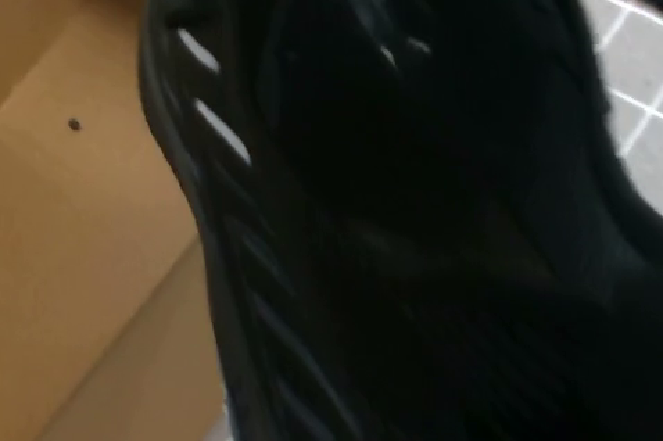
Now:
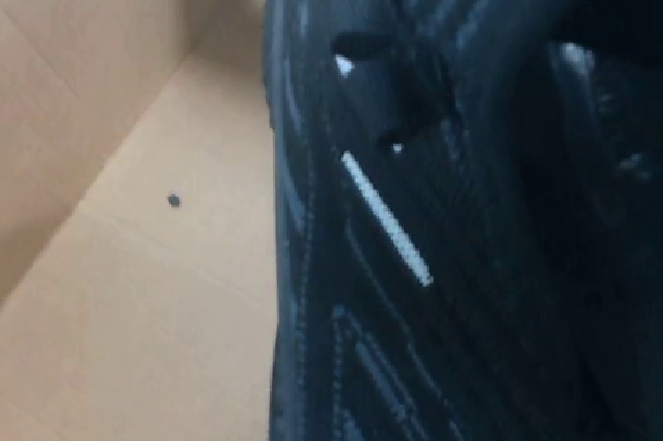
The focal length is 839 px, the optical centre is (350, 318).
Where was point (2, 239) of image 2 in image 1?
out of view
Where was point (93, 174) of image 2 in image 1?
[1, 98]
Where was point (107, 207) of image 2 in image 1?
[13, 129]
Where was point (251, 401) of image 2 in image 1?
hidden
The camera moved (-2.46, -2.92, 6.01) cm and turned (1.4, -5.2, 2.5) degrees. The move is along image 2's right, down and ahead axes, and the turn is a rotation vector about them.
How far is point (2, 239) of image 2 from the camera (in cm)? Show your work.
In image 1: out of view, so can't triangulate
Depth ≈ 39.2 cm
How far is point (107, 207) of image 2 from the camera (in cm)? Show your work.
In image 1: (13, 129)
Lens distortion: small
Corrected for the turn = (13, 129) rotated by (-1.4, 5.2, -2.5) degrees = (93, 169)
Shift in y = 169 - 207 = -38 px
Pixels from centre = 169 - 318 = -149 px
Depth = (focal length * move down - pixels from centre * move ahead) / shift = (839 * (-2.92) - (-149) * 6.01) / (-38) = (-2449.88 - (-895.49)) / (-38) = -1554.39 / (-38) = 40.9 cm
